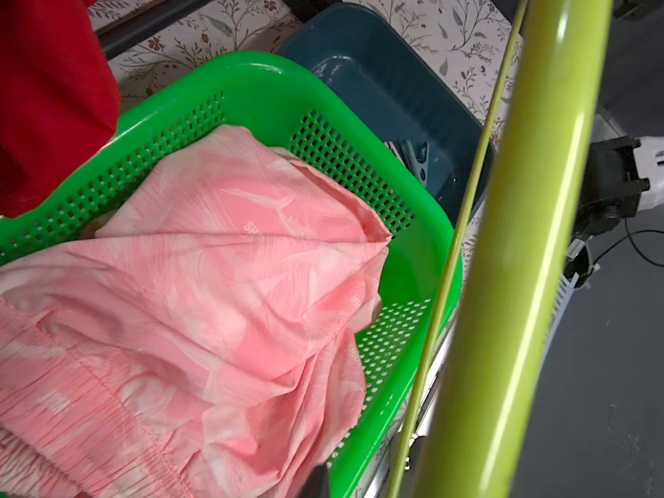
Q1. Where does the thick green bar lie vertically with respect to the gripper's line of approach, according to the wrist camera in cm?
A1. 6.3 centimetres up.

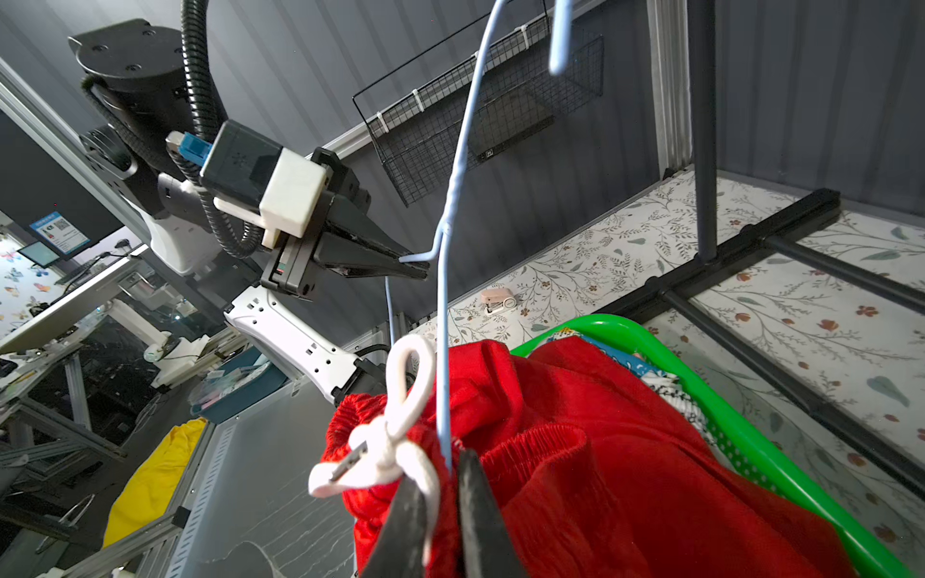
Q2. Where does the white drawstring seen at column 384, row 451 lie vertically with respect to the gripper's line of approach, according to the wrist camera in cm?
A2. 1.6 centimetres up.

